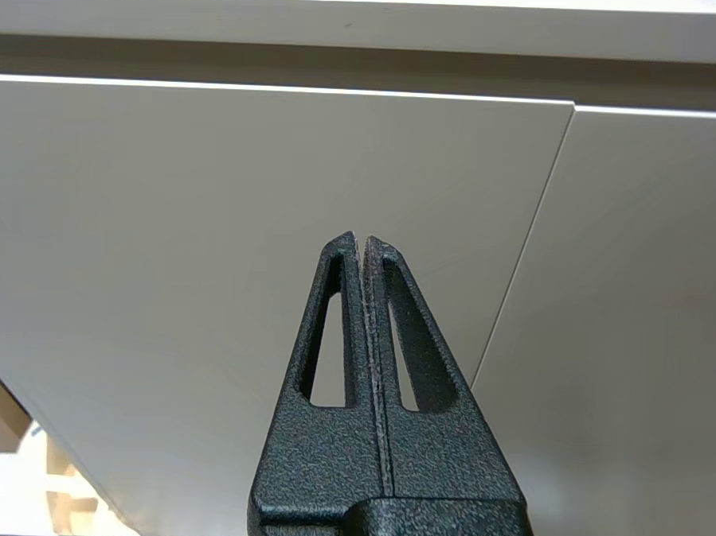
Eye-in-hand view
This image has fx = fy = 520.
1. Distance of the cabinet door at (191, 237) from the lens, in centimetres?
around 35.9 centimetres
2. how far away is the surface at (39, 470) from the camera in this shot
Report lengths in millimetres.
around 720 millimetres
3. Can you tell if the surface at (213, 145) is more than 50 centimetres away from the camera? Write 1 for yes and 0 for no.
0
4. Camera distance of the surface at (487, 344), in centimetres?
around 47.7 centimetres
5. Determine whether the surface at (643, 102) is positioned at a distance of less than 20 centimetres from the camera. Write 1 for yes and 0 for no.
0
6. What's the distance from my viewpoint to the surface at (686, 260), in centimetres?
around 38.1 centimetres
